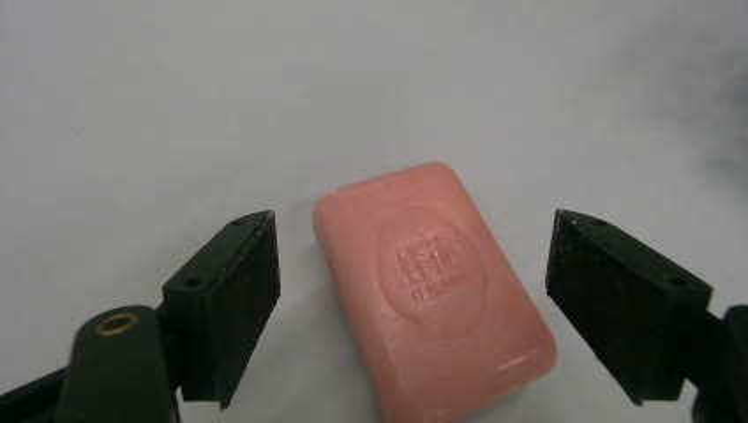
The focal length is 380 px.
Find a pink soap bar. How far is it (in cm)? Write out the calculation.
Position in the image: (456, 339)
Endpoints: (350, 321), (509, 263)
Apparent span = √((509 − 350)² + (321 − 263)²) = 169 px
Physical span ≈ 5.2 cm
Distance from the camera = focal length × physical span ÷ apparent span = 380 × 5.2 ÷ 169 = 11.7 cm
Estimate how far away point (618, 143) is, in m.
0.185
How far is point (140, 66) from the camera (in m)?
0.188
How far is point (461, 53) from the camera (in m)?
0.209
